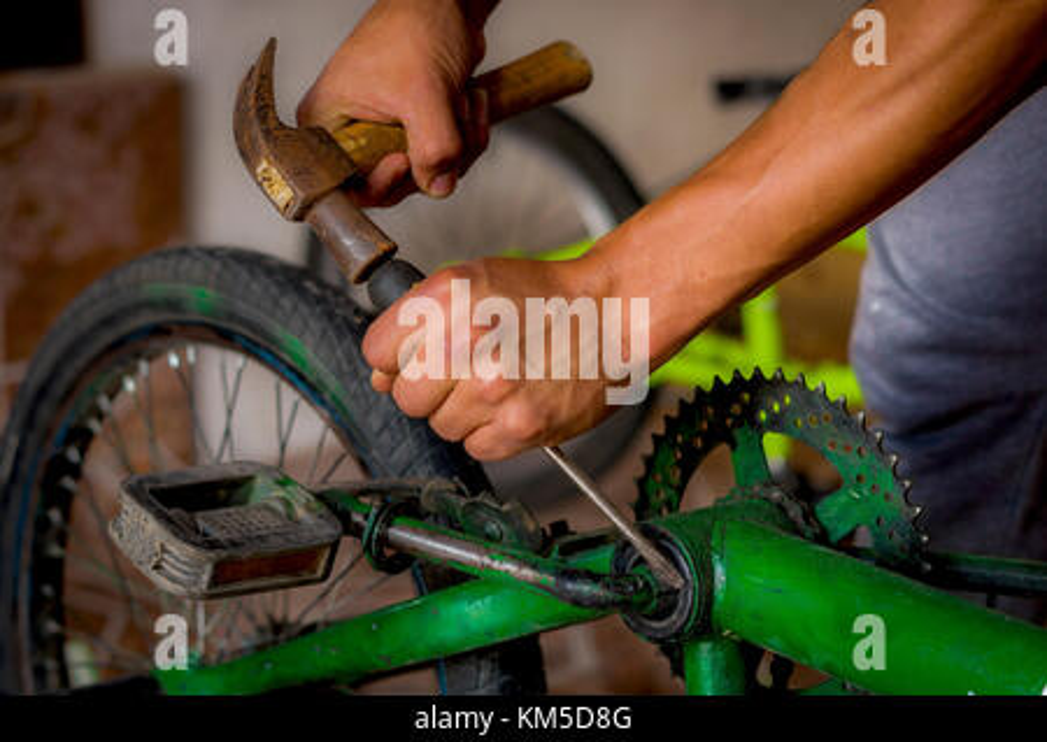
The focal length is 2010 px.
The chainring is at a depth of 1.27 meters.
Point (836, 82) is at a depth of 1.10 meters.
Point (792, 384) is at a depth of 1.23 meters.
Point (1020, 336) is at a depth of 1.54 meters.
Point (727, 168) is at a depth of 1.13 meters.
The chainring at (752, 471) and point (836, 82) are 0.28 meters apart.
